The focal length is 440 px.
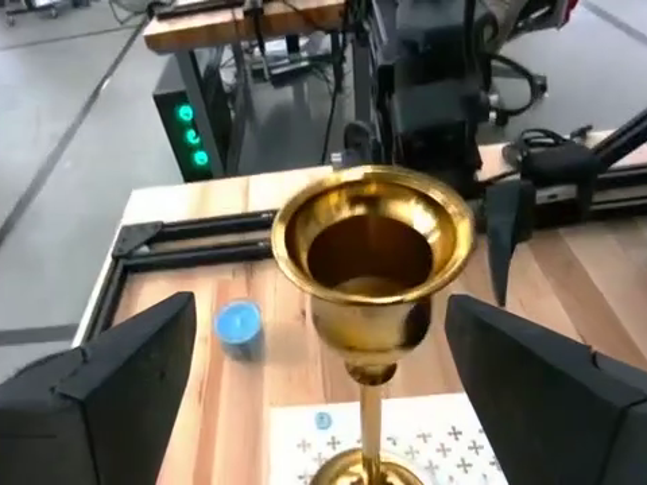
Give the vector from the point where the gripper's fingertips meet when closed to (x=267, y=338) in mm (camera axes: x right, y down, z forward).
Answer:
(-62, 85, 361)

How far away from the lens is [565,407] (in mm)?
71

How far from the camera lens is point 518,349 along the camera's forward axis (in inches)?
3.21

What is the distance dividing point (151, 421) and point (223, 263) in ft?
1.618

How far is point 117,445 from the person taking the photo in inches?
2.46

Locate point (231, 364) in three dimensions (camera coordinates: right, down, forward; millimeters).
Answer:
(-97, 128, 451)

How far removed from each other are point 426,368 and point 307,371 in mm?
116

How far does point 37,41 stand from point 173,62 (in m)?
3.215

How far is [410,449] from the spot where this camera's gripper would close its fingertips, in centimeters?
15.6

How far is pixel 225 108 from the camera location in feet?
6.510

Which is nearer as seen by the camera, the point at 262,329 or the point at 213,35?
the point at 262,329

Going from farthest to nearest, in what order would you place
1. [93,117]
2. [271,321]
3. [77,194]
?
[93,117] → [77,194] → [271,321]

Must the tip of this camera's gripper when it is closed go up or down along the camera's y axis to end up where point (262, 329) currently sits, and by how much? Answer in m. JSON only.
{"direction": "down", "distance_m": 0.070}

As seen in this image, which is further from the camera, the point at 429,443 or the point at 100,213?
the point at 100,213

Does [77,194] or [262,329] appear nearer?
[262,329]

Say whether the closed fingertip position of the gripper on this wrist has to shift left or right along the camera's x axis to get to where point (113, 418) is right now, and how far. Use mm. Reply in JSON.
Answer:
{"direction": "left", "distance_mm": 32}

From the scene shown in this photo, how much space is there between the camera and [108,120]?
9.310 ft

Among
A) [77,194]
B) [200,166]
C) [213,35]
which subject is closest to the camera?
[213,35]

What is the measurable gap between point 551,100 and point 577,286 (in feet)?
7.428

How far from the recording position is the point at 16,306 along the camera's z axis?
1704 millimetres

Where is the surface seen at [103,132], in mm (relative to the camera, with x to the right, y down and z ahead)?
(-1432, -714, 2723)

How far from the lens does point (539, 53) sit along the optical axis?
2790 mm

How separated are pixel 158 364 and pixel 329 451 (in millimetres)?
182

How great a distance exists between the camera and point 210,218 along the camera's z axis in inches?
23.45

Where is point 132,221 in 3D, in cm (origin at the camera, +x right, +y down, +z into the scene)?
(-28.4, -3.1, 62.9)

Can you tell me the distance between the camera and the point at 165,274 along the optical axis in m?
0.553

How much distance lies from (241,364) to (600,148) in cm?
44.9
